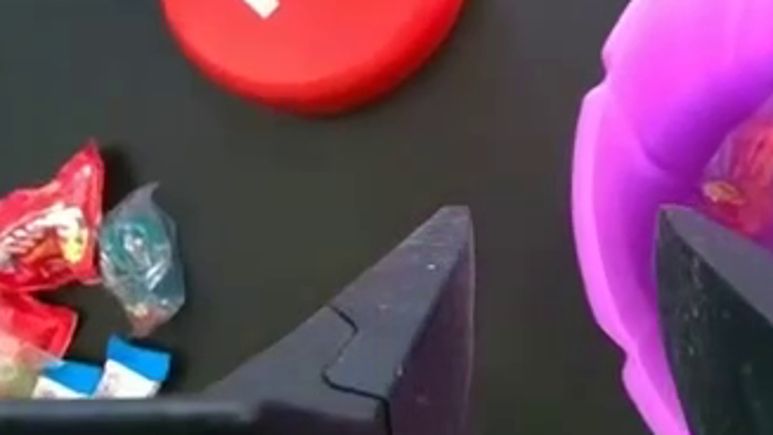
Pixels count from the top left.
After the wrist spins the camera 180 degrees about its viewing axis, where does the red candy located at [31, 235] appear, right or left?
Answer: Right
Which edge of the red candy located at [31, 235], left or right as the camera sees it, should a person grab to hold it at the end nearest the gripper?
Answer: Right
